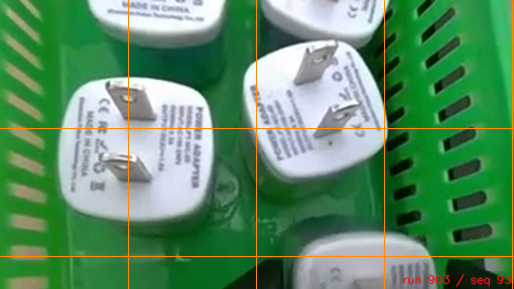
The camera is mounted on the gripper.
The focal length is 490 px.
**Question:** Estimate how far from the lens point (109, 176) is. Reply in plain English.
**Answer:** Depth: 10.0 cm.

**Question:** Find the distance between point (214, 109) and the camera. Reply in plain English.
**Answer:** Depth: 14.5 cm.

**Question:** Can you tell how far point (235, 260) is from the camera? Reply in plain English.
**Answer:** It's roughly 13.4 cm from the lens.

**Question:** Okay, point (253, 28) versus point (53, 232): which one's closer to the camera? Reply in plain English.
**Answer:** Point (53, 232) sits closer.

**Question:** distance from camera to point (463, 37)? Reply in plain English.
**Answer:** The camera is 10.3 cm from point (463, 37).

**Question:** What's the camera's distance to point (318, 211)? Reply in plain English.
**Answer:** Its depth is about 13.9 cm.

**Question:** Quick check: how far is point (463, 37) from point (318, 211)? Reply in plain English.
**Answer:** They're about 6.2 cm apart.

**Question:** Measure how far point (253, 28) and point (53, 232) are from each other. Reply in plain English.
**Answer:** Estimated: 8.0 cm.

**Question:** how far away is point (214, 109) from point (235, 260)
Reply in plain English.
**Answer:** Best guess: 4.4 cm.

